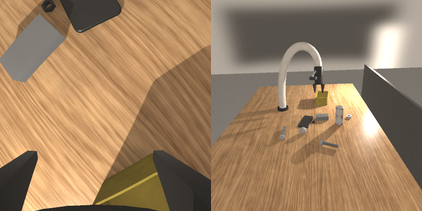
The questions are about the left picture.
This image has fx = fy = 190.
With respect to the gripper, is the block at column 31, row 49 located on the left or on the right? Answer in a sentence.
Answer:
Horizontally, the block at column 31, row 49 is offset from the gripper to the left.
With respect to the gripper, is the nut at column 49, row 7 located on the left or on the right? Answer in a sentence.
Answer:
Horizontally, the nut at column 49, row 7 is offset from the gripper to the left.
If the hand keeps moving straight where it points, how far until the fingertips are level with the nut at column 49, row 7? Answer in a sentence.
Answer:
Moving straight along its axis, the tool tip reaches the level of the nut at column 49, row 7 after 19.2 cm.
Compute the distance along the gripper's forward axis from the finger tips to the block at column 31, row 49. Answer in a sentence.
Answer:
Only counting the approach direction, the block at column 31, row 49 is forward of the fingertip plane by 15.4 cm.
